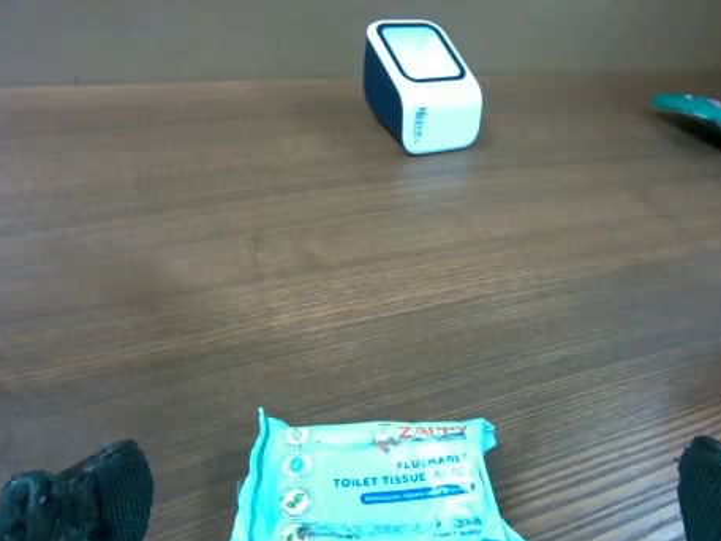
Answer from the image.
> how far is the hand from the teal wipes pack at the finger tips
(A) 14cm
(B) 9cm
A
